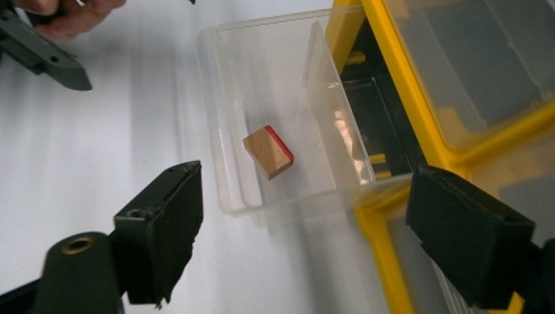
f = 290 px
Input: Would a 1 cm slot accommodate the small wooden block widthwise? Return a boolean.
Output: false
